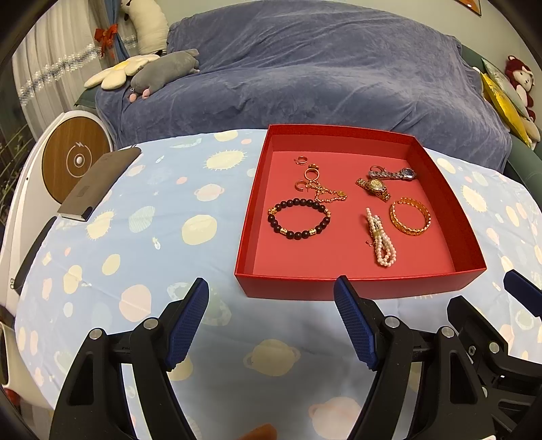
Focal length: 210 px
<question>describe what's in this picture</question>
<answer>A red tray holding several pieces of jewelry sits on a light blue spotted tablecloth, with black gripper fingers in front and a covered sofa with plush toys behind.</answer>
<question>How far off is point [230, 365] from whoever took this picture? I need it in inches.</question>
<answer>5.8</answer>
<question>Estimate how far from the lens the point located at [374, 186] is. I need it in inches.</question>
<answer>9.6</answer>
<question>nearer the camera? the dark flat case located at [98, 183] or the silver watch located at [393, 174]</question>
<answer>silver watch</answer>
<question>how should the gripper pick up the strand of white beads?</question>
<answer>Gently, with a light pinch</answer>
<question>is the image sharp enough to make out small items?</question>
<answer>Yes, sharp and evenly lit</answer>
